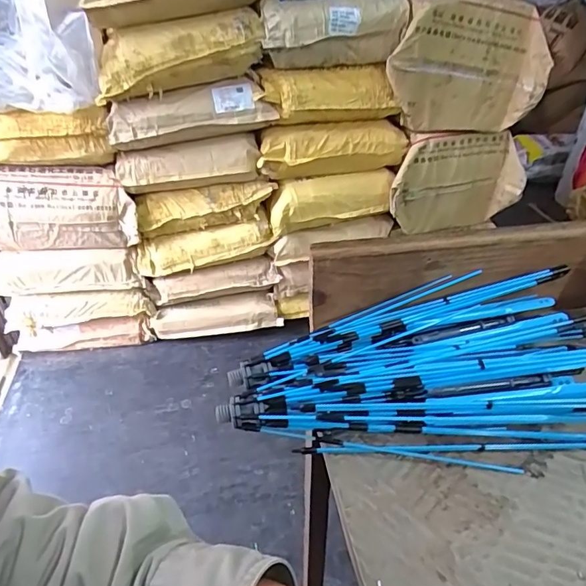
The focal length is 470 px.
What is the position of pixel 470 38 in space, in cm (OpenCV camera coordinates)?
(43.7, -62.9, 117.2)

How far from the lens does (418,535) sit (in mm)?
316

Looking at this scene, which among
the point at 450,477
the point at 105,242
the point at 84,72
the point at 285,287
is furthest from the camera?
the point at 285,287

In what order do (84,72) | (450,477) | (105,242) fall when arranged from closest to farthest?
(450,477) → (84,72) → (105,242)

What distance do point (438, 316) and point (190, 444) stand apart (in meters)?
1.009

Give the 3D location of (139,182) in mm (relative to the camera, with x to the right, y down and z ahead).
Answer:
(-409, -295, 1251)

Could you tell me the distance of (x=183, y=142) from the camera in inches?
48.65

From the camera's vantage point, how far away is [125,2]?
100.3 cm

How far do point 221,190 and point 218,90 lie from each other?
0.264 m

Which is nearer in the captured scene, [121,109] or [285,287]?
[121,109]

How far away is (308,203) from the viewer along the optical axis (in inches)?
53.67

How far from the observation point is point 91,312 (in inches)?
54.95

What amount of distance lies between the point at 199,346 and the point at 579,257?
122.6 centimetres

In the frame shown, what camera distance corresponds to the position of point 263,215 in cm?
138.4

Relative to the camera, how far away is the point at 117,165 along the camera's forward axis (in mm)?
1243

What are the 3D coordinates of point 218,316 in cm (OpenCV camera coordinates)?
(-23.8, 7.6, 149.0)

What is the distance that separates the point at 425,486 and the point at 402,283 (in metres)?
0.183

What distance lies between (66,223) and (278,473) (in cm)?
85.1

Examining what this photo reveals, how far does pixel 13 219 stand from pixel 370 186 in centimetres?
97.7

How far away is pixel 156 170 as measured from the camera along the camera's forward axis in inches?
49.26

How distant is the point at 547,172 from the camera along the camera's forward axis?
89.63 inches

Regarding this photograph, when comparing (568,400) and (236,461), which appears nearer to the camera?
(568,400)
